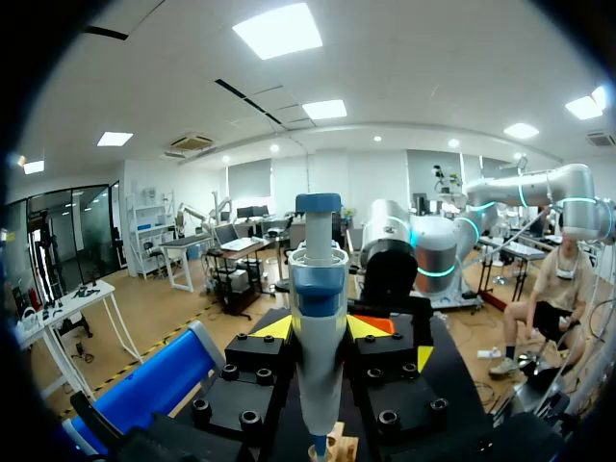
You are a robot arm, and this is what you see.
- the pipette at (318,328) ↔ point (195,332) distance (m): 0.26
- depth excess of point (320,78) over the pipette at (318,328) (m): 1.72
- Euclidean distance point (146,182) to point (320,78) (m): 4.20
- range to point (443,156) (m): 4.43
- point (317,180) range from camera (m): 5.17
- point (146,182) z-depth (m): 3.28
- nearest pick (point (431,227), point (371,148)): point (431,227)
